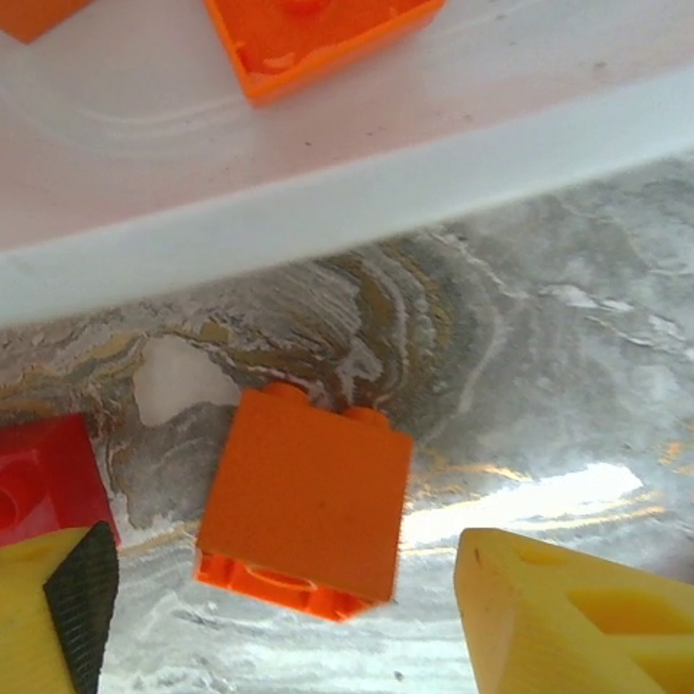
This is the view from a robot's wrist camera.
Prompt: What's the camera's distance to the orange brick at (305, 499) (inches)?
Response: 3.8 inches

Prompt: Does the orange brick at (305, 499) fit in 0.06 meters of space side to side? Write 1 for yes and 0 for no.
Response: 1

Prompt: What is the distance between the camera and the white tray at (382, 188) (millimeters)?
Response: 45 millimeters

